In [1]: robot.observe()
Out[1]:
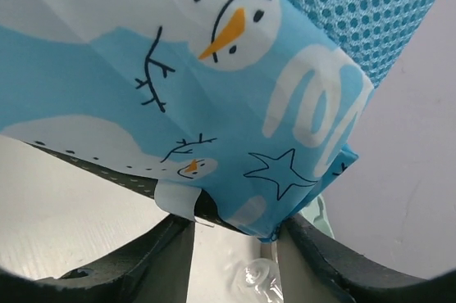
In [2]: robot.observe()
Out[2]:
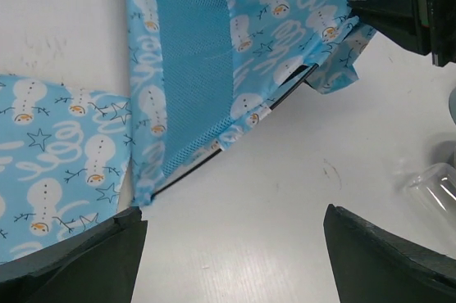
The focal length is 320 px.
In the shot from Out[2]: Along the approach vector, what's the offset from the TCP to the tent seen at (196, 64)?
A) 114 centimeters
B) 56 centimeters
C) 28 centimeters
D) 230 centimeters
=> C
